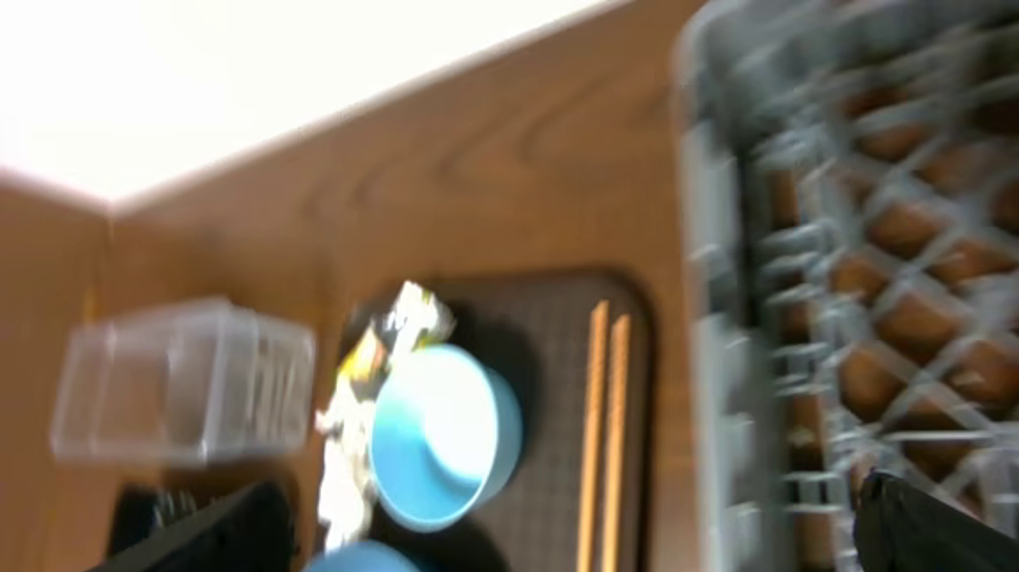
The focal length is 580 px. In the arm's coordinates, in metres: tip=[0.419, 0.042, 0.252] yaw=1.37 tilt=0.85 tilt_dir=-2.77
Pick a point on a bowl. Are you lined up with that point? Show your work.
Bowl: at (447, 434)
Where the gripper would land if it went straight down: (813, 486)
Gap right in the image ~ -0.262 m
Gap up in the image ~ 0.033 m
Image right, in the arm's axes = (cos(yaw), sin(yaw)) = (cos(1.37), sin(1.37)) = (0.199, 0.980)
Image up, in the arm's axes = (-sin(yaw), cos(yaw)) = (-0.980, 0.199)
Move = gap right * image right + gap up * image up = -0.262 * (0.199, 0.980) + 0.033 * (-0.980, 0.199) = (-0.084, -0.250) m
Target = tip + move = (0.419, 0.042) + (-0.084, -0.250) = (0.335, -0.208) m
Distance to move = sqrt((-0.084)**2 + (-0.250)**2) = 0.264 m
Lined up (within 0.02 m)? 0.264 >= 0.02, so no
